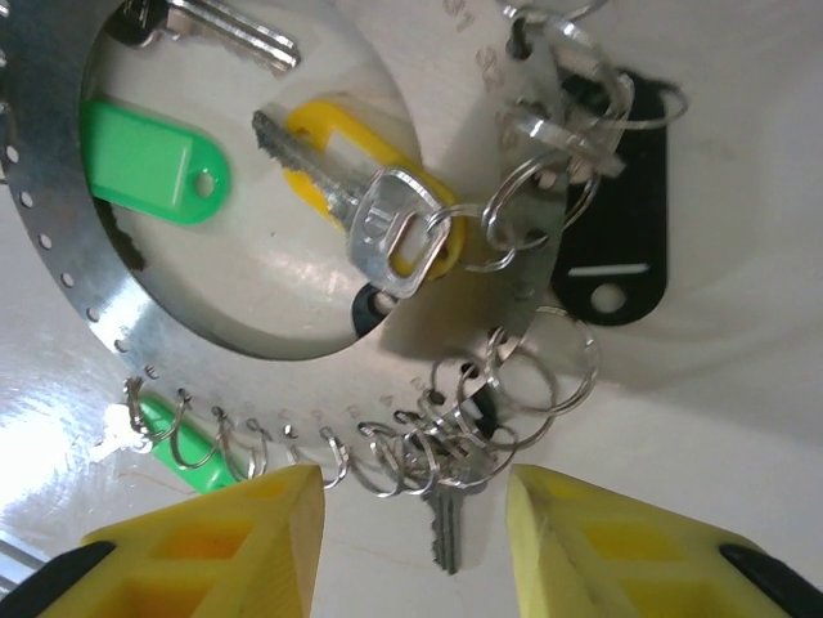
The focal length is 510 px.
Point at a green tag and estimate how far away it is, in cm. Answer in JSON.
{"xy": [156, 162], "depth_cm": 12.0}
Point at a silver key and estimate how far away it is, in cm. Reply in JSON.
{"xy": [385, 231], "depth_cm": 10.2}
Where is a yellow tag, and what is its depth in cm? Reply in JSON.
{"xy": [338, 125], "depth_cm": 10.4}
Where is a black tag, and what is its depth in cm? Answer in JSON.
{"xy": [617, 218], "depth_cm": 9.5}
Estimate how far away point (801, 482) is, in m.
0.10
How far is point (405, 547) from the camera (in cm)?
14.8
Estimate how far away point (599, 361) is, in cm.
10.9
